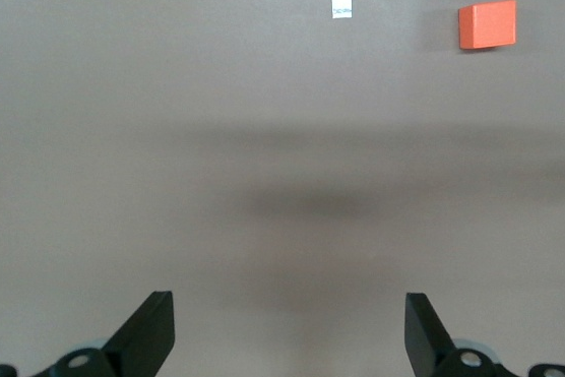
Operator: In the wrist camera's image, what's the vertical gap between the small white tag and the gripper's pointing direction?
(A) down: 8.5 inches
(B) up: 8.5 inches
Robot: B
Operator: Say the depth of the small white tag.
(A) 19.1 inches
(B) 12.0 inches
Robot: A
